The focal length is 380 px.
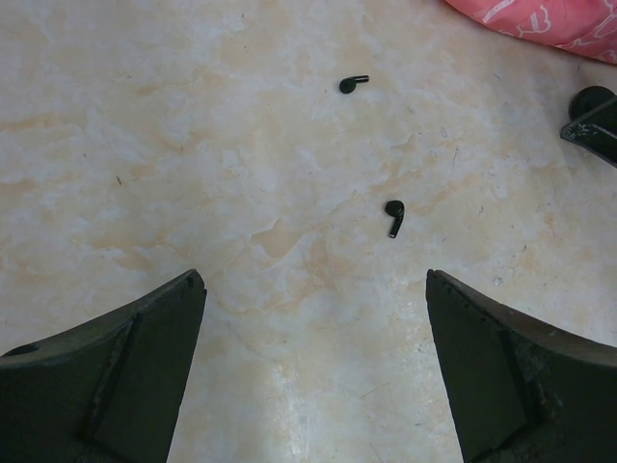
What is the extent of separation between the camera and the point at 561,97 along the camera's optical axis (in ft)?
1.265

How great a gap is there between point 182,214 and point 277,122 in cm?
11.4

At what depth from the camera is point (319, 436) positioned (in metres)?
0.289

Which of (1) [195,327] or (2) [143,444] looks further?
(1) [195,327]

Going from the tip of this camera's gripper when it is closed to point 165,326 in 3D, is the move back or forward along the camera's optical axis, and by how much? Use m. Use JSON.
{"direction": "back", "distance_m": 0.039}

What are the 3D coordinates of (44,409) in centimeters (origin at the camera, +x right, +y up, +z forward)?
(-4.5, -2.9, 6.2)

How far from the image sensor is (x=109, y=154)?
0.301 meters

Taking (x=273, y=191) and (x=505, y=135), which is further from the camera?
(x=505, y=135)

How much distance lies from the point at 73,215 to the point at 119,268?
5.5cm

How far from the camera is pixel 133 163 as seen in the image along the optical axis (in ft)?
0.995

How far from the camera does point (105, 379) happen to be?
7.9 centimetres

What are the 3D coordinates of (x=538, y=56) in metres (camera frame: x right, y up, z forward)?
(0.236, 0.184, 0.391)

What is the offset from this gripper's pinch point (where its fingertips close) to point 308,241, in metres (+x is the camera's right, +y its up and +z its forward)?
(-0.005, 0.011, 0.166)

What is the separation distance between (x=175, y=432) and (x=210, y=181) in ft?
0.632

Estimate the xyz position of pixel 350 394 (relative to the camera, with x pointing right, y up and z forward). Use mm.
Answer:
(29, -129, 298)

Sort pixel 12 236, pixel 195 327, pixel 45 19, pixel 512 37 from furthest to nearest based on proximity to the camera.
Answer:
pixel 512 37
pixel 45 19
pixel 12 236
pixel 195 327

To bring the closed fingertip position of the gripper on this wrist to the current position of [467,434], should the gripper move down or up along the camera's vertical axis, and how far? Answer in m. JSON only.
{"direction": "down", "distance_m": 0.040}

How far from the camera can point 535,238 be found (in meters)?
0.351

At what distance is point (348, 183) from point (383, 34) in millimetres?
159

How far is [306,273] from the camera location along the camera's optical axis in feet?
1.017

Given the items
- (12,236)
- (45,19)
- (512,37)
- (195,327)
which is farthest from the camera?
(512,37)

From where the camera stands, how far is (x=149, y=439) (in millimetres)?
100

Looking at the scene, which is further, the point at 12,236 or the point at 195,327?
the point at 12,236

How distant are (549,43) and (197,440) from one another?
0.480 meters

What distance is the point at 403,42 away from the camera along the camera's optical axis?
1.202 feet

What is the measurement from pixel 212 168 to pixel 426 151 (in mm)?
193

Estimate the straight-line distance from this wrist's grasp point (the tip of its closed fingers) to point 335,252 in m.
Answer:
0.169
